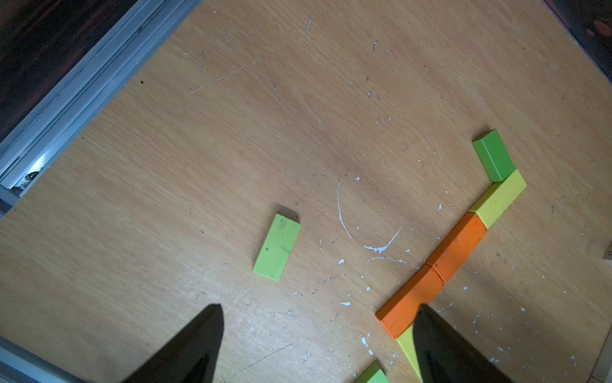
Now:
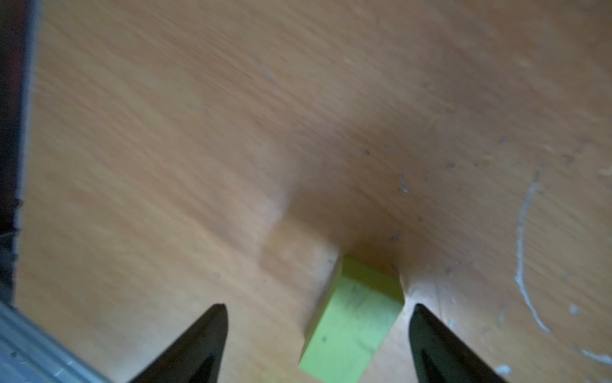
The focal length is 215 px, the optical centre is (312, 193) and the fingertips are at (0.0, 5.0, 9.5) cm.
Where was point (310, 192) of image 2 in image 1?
[261, 183]
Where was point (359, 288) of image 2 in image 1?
[284, 218]
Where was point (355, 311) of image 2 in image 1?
[281, 230]
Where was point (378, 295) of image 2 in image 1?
[291, 221]
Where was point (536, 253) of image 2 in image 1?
[343, 207]
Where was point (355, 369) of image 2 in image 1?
[281, 264]
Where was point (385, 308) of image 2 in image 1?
[294, 227]
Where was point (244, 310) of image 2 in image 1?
[216, 253]
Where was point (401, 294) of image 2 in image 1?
[300, 223]
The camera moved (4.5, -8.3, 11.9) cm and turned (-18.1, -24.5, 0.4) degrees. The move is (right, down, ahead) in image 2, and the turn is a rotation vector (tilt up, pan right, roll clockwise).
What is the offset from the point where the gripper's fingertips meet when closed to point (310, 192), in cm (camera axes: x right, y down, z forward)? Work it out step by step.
Match in image 1: (261, 183)
Lens distortion: small
With the camera's turn undone = (261, 183) rotated by (18.1, 24.5, -0.4) degrees = (355, 111)
Parallax in y = 111 - 192 = -81 px
Pixels from centre = 111 - 193 = -82 px
Depth = (focal length * move down - pixels from centre * move ahead) / parallax = (215 * (-8.3) - (-82) * 11.9) / (-81) = (-1784.5 - (-975.8)) / (-81) = -808.7 / (-81) = 10.0 cm
Right of the camera = (x - centre x) * depth / focal length = (310 - 312) * 10.0 / 215 = -0.1 cm
Down from the camera = (y - centre y) * depth / focal length = (192 - 193) * 10.0 / 215 = 0.0 cm
From the fingertips = (right, down, depth) - fingertips = (-0.1, 0.0, 10.0) - (0.0, 5.0, 9.5) = (-0.1, -5.0, 0.5) cm
If I closed now, would that point be between the fingertips? no
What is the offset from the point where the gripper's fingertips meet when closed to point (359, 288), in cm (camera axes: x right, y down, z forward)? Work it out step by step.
Match in image 1: (284, 218)
Lens distortion: small
With the camera's turn undone = (284, 218) rotated by (18.1, 24.5, -0.4) degrees = (379, 148)
Parallax in y = 148 - 288 = -140 px
Pixels from centre = 148 - 193 = -45 px
Depth = (focal length * move down - pixels from centre * move ahead) / parallax = (215 * (-8.3) - (-45) * 11.9) / (-140) = (-1784.5 - (-535.5)) / (-140) = -1249 / (-140) = 8.9 cm
Right of the camera: about 1.9 cm
Down from the camera: about 3.7 cm
From the fingertips = (right, down, depth) - fingertips = (1.9, 3.7, 8.9) - (0.0, 5.0, 9.5) = (1.9, -1.3, -0.6) cm
If I closed now, would that point be between the fingertips? maybe
